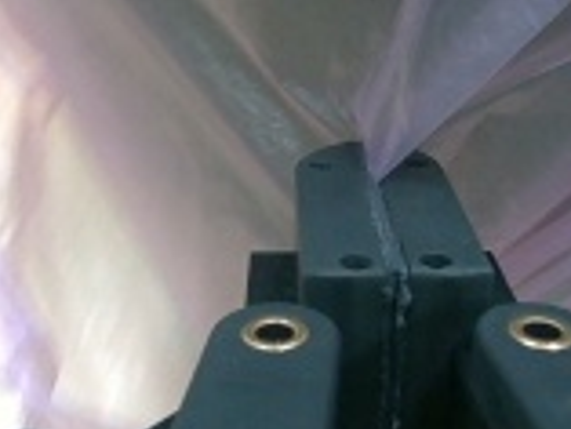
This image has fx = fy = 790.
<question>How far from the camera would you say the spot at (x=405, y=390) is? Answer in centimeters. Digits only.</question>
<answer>8.7</answer>
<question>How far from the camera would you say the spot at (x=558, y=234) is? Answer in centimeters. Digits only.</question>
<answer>15.1</answer>
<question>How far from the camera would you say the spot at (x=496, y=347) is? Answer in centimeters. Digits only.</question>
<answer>7.5</answer>
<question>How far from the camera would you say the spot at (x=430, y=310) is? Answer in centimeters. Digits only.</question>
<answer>8.4</answer>
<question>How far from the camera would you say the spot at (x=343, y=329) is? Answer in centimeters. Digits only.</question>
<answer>8.5</answer>
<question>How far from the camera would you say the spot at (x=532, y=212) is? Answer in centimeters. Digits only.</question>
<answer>14.9</answer>
